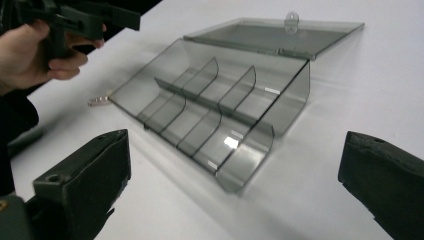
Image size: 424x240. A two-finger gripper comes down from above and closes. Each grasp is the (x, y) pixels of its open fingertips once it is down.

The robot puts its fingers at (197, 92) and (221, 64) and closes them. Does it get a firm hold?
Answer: No

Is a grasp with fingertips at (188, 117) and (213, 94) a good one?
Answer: Yes

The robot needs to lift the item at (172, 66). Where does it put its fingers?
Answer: [[203, 120], [208, 95]]

